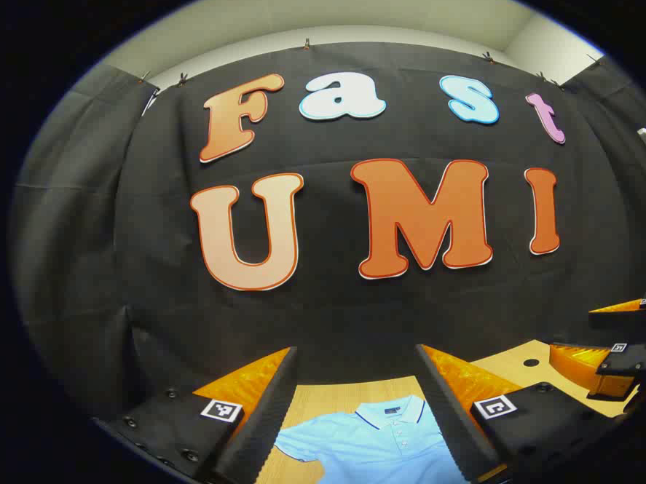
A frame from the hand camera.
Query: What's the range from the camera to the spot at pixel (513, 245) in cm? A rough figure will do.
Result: That's 51 centimetres.
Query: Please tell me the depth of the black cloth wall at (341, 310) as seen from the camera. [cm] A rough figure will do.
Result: Estimated at 58 centimetres.
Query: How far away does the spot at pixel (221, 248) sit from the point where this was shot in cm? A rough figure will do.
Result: Close to 60 centimetres.
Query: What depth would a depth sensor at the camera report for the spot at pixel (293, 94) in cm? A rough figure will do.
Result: Around 60 centimetres.
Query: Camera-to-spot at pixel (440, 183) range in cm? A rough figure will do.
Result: Estimated at 53 centimetres.
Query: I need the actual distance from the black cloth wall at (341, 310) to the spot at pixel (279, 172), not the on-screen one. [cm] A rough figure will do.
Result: Approximately 44 centimetres.
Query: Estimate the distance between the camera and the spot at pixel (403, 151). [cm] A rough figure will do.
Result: It's 55 centimetres away.
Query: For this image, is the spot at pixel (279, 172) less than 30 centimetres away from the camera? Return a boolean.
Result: false
